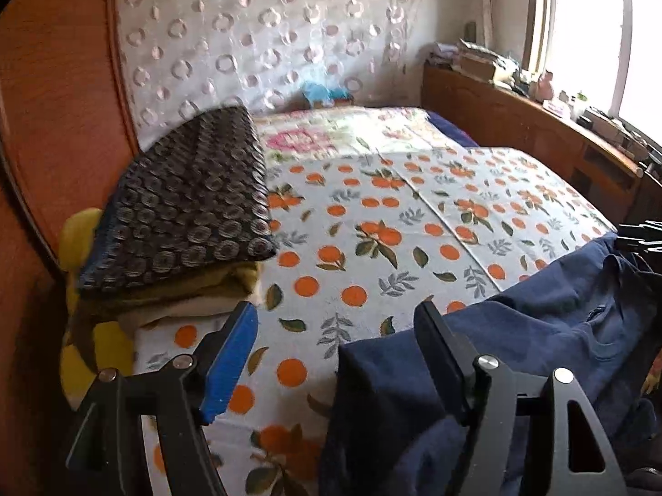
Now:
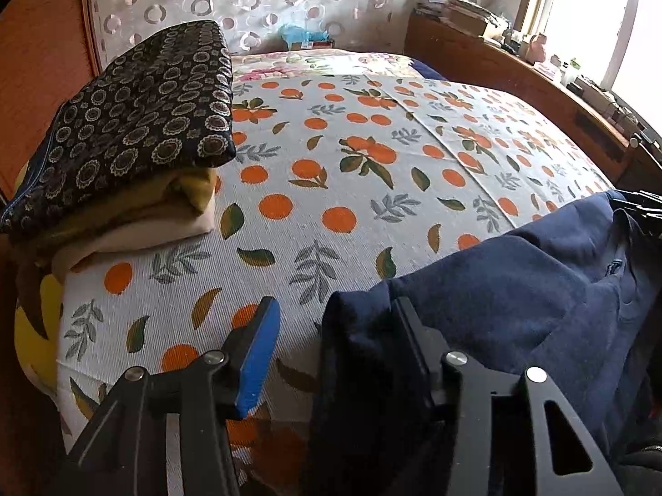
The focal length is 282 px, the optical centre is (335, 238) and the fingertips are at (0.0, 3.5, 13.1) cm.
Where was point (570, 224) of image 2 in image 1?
[553, 280]
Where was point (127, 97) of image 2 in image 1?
[178, 186]
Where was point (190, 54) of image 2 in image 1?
[229, 150]
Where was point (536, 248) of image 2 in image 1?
[510, 309]
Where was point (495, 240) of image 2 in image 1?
[476, 306]
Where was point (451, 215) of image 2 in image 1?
[443, 286]
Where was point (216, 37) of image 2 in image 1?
[248, 129]
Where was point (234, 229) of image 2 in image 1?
[275, 304]
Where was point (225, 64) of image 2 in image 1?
[259, 160]
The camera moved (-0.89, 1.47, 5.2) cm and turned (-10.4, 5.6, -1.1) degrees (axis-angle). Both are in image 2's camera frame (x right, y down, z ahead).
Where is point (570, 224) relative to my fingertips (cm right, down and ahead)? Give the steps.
Same point in image 1: (553, 280)
Lens distortion: too large to triangulate
Depth ~ 16.6 cm
Right of the camera ~ 18.8 cm
Down from the camera ~ -1.1 cm
From the fingertips = (right, down, depth) - fingertips = (18.8, -1.1, 16.6) - (0.0, 3.5, 13.1) = (18.8, -4.6, 3.5) cm
Between the fingers? no
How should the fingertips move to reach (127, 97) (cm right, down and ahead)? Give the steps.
Same point in image 1: (178, 186)
Lens distortion: too large to triangulate
Depth ~ 13.8 cm
Right of the camera ~ -14.6 cm
Down from the camera ~ -9.9 cm
From the fingertips = (right, down, depth) - fingertips = (-14.6, -9.9, 13.8) - (0.0, 3.5, 13.1) = (-14.6, -13.4, 0.7) cm
Between the fingers? no
